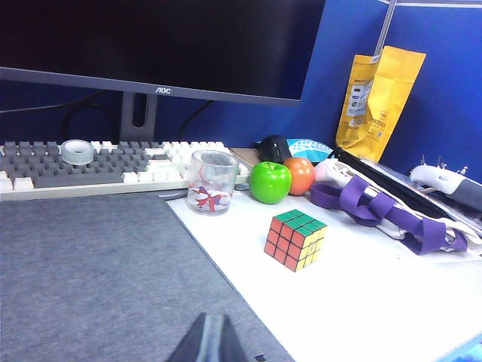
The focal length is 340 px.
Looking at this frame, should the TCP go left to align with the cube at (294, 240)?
nope

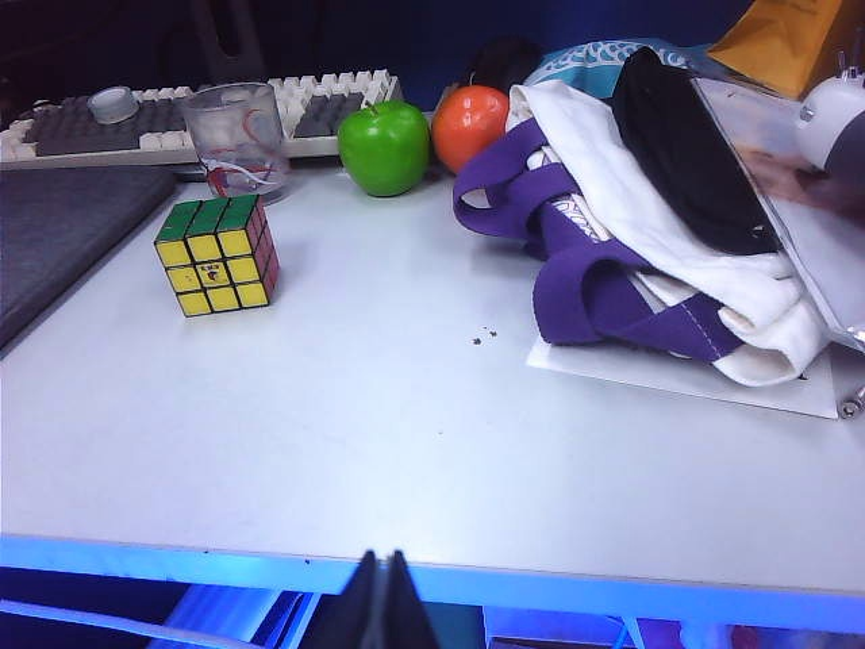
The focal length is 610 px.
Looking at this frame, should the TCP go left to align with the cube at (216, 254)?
yep

